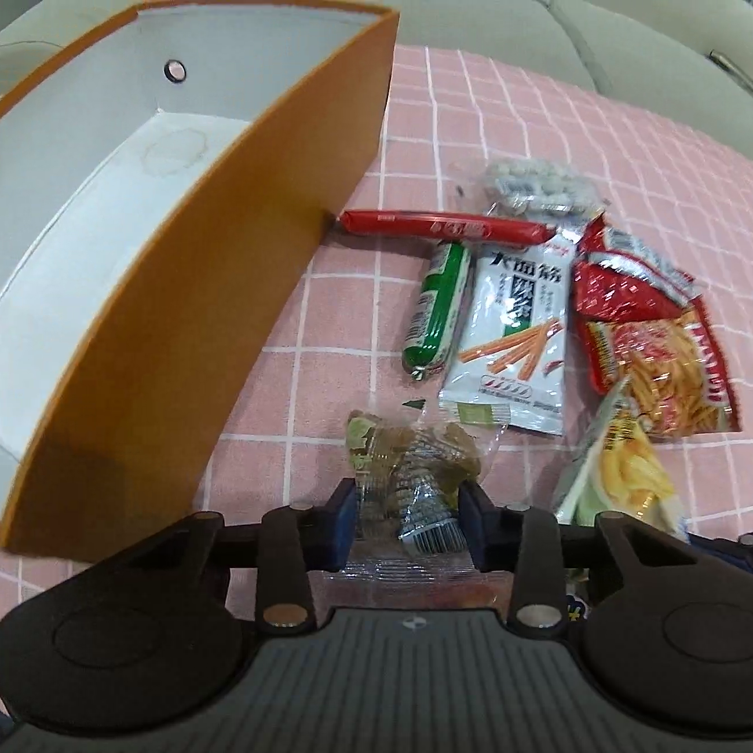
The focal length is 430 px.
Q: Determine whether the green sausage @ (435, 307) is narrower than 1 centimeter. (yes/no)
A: no
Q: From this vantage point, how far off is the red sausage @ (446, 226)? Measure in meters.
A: 0.218 meters
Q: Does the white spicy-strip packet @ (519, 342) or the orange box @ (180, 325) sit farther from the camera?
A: the white spicy-strip packet
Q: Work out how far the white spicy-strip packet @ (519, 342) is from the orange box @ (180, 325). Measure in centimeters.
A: 16.1 centimeters
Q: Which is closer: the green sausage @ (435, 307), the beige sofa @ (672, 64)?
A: the green sausage
